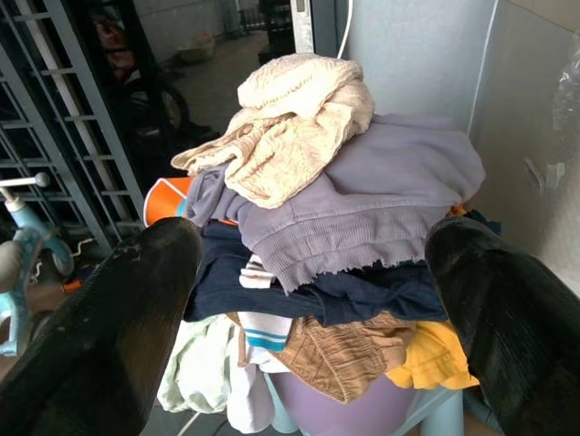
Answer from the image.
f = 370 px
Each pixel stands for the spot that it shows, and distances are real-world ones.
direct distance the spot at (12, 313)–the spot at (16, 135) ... 572 millimetres
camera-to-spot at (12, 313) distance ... 1114 millimetres
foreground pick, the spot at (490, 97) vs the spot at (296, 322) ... The spot at (296, 322)
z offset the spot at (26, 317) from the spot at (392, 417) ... 564 millimetres
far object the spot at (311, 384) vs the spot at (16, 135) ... The spot at (16, 135)
